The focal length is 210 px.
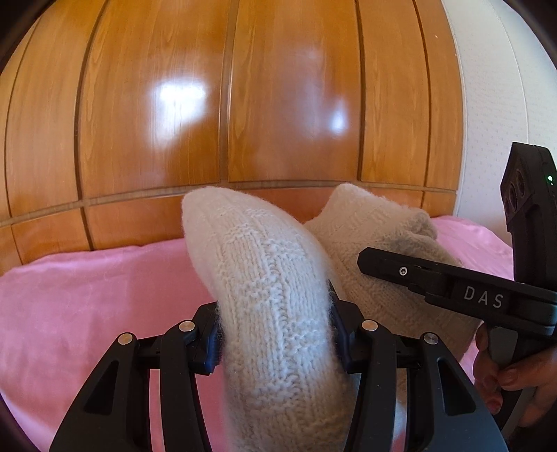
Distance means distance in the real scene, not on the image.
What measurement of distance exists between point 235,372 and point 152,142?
47.7 centimetres

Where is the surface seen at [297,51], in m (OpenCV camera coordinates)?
(0.045, -0.452, 0.398)

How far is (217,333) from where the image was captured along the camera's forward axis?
0.08 m

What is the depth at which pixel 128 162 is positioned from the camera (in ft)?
1.24

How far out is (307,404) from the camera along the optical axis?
6.4cm

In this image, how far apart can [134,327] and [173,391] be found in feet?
0.85

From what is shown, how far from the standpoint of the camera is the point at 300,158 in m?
0.51

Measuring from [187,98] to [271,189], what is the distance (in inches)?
11.78

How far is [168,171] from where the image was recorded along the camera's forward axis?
0.42 meters

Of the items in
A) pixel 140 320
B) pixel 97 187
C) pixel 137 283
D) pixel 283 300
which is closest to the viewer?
pixel 283 300

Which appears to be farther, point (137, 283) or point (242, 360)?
point (137, 283)

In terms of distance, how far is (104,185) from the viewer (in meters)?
0.37

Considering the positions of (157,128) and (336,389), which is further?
(157,128)

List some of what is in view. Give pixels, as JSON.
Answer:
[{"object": "knit garment", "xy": [265, 278]}]

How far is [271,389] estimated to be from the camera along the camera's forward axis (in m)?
0.07

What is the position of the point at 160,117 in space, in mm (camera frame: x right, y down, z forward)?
(-258, -247, 368)

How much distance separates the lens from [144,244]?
0.46 meters
